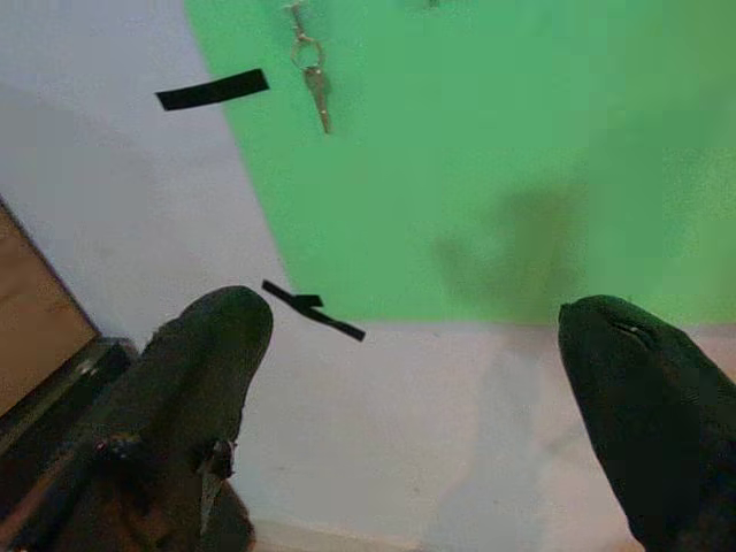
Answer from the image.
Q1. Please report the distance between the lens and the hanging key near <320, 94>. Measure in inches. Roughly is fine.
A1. 13 in

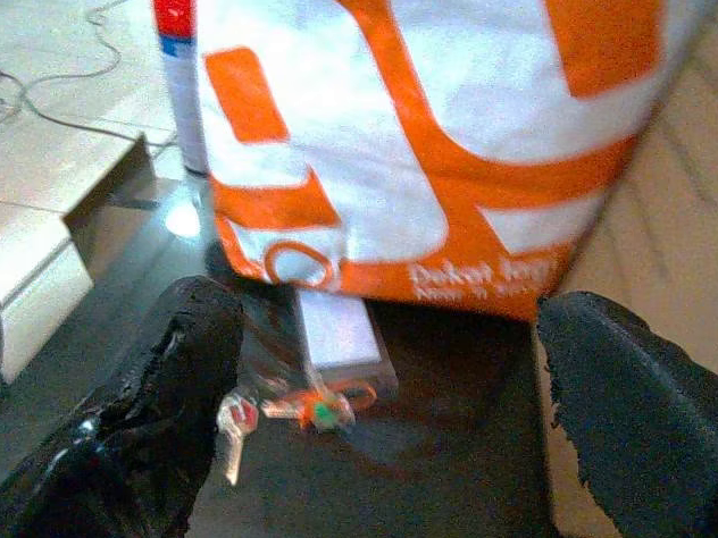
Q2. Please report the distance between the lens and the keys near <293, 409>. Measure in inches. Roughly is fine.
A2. 11 in

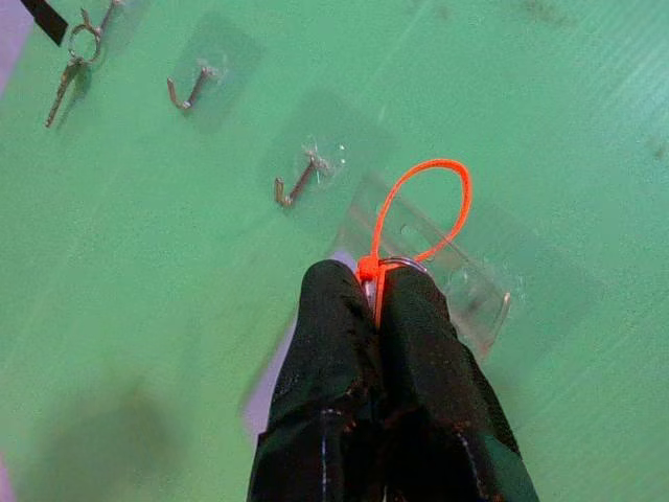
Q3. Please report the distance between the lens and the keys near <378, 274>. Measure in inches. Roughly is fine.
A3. 4 in

